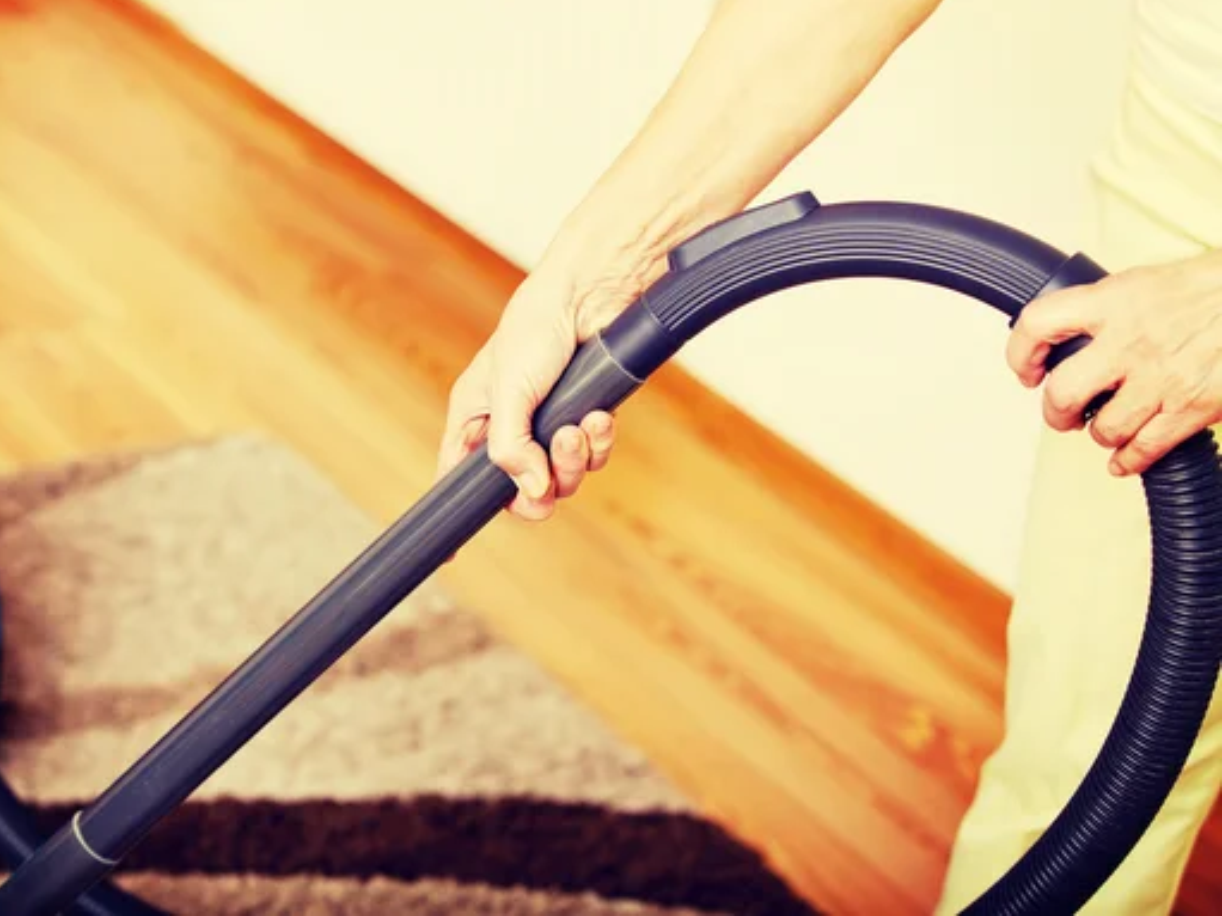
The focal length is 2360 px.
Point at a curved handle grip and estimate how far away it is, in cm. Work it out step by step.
Location: (833, 257)
Endpoints: (603, 333), (1086, 257)
Size in the image = √((1086 - 603)² + (333 - 257)²) = 489 px
Real size ≈ 29.0 cm
Distance = focal length × real size / size in the image = 2360 × 29.0 / 489 = 140.0 cm
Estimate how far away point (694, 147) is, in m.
1.562
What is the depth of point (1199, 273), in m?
1.347
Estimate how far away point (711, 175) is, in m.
1.573
